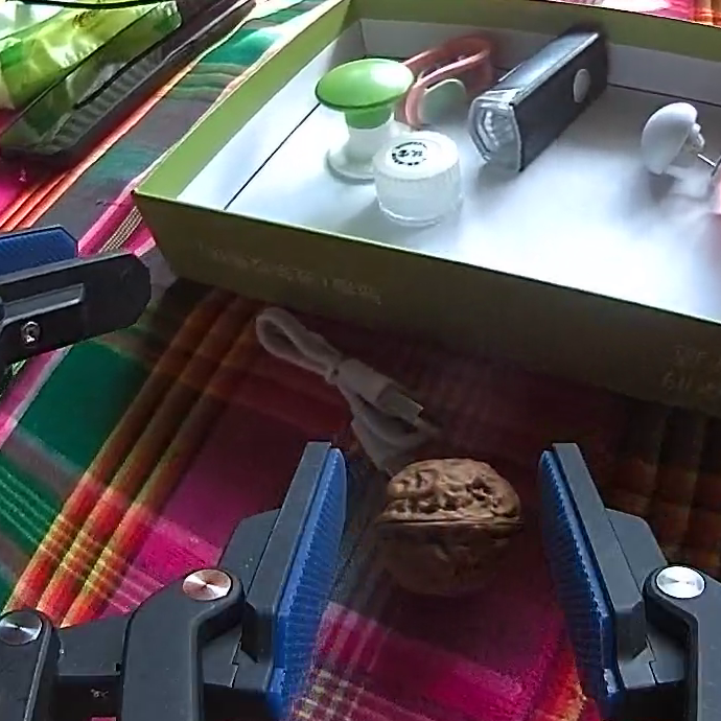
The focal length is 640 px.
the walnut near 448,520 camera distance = 11.7 cm.
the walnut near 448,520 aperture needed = 2.8 cm.
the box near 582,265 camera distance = 18.7 cm.
